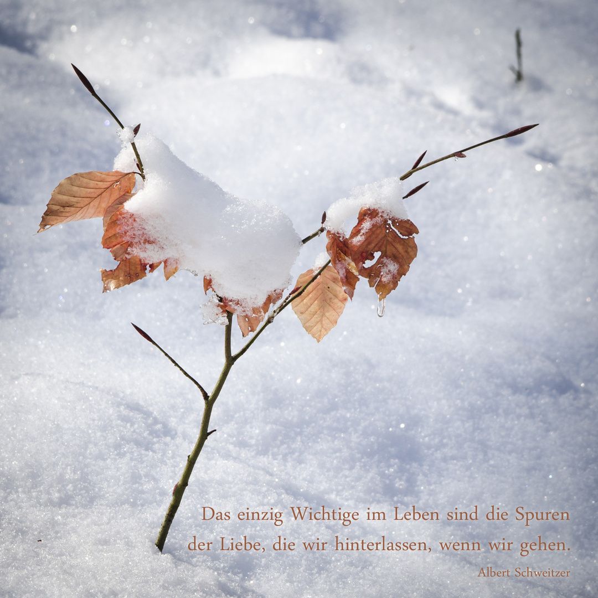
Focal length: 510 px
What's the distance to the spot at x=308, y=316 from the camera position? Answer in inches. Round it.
13 inches
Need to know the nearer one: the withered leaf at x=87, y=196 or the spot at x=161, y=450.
The withered leaf at x=87, y=196
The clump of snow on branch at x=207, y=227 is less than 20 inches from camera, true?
Yes
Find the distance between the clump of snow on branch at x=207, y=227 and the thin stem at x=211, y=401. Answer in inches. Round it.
4 inches
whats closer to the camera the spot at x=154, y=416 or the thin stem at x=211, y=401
The thin stem at x=211, y=401
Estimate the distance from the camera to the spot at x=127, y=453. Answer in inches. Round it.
17 inches
